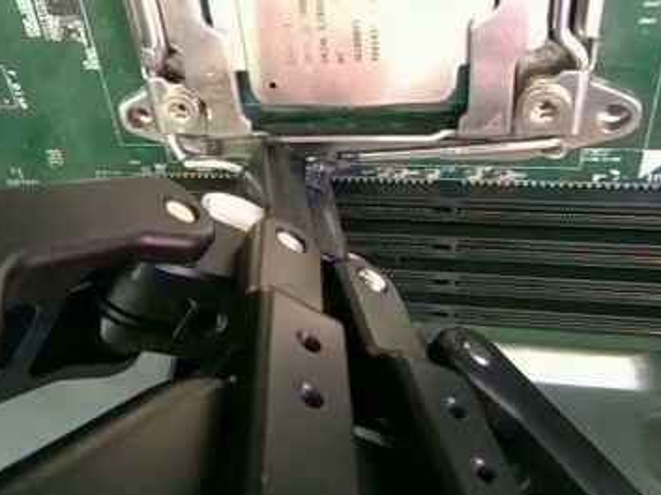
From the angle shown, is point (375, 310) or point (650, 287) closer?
point (375, 310)

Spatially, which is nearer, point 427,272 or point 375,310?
point 375,310

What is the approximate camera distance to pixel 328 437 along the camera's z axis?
79 millimetres

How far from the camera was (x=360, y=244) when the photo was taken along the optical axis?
0.171 metres

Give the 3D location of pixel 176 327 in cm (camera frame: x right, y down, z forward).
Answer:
(-2.4, 1.2, 11.2)

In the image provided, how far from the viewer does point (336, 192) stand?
0.533ft

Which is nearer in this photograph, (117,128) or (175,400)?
(175,400)

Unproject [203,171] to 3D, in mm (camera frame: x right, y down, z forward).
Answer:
(-29, -17, 164)

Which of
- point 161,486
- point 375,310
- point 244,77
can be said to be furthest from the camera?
point 244,77

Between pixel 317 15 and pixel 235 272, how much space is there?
0.049 meters

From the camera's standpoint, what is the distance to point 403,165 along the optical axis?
15.8 cm

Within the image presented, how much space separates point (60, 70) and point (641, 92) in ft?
0.375

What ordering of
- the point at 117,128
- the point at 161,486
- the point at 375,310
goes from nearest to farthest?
1. the point at 161,486
2. the point at 375,310
3. the point at 117,128

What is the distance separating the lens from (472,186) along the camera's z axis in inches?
6.18

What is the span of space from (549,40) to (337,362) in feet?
0.239

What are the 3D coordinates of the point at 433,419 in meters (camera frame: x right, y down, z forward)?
(0.012, 0.021, 0.092)

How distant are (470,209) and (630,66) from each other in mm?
40

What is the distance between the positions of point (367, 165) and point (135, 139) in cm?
5.2

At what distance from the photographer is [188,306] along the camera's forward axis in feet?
0.366

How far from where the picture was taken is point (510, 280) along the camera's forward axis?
17.0 centimetres

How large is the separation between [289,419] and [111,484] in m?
0.020

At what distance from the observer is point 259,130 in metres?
0.149

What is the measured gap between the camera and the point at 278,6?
130 mm
